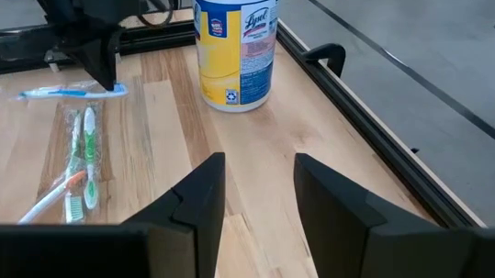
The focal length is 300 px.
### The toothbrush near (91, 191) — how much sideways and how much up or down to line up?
167 mm left and 141 mm down to line up with the toothbrush near (91, 191).

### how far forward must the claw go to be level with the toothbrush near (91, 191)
I'd say 183 mm.

